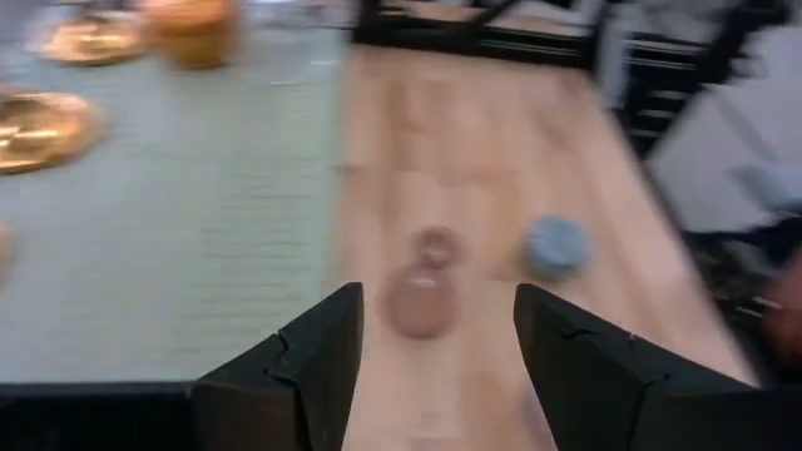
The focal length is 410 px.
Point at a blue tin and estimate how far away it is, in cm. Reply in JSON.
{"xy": [554, 244], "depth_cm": 37.9}
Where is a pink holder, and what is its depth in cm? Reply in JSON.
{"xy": [425, 292], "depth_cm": 37.9}
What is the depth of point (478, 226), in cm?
44.1
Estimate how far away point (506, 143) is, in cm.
54.1
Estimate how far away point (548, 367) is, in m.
0.087
